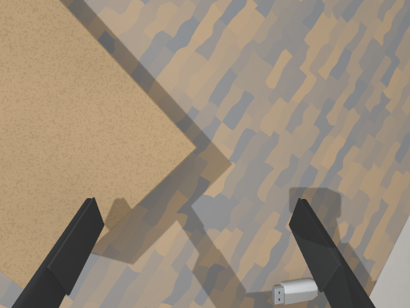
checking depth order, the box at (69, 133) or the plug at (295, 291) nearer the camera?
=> I'd say the box.
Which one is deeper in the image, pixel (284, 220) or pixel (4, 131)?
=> I'd go with pixel (284, 220).
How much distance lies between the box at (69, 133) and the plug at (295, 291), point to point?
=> Somewhere around 8.5 inches.
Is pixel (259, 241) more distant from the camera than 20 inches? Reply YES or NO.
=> NO.
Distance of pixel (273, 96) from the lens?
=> About 7.2 inches.
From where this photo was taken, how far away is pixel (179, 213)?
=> Looks like 6.4 inches.
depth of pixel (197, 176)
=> That's 6.6 inches.
